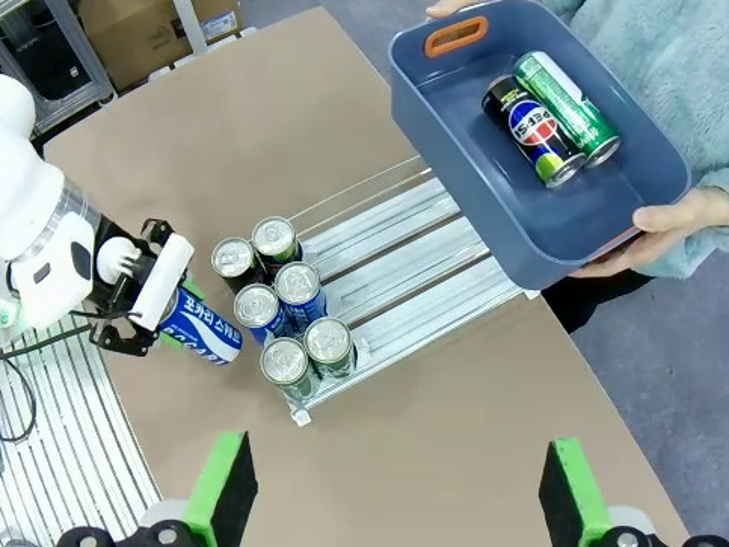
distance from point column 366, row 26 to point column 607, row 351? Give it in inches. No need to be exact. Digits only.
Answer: 62
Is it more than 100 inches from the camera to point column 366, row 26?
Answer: nope
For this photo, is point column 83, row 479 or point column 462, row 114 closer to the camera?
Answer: point column 462, row 114
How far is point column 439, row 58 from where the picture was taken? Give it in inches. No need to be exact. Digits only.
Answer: 23
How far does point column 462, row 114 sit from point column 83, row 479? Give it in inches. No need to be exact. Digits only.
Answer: 32
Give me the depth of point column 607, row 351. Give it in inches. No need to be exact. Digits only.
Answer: 65
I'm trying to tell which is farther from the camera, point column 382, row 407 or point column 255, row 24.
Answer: point column 255, row 24
